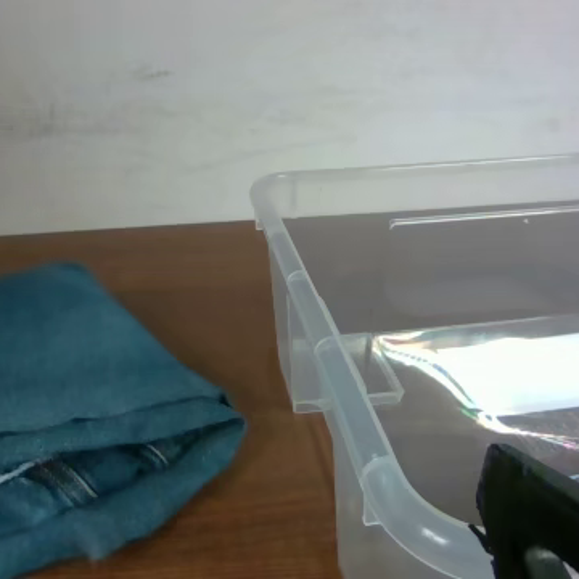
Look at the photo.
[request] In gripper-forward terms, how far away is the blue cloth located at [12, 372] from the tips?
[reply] Approximately 17.8 cm.
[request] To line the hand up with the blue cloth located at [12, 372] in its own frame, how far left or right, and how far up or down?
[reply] Go 12.6 cm left and 10.2 cm down.
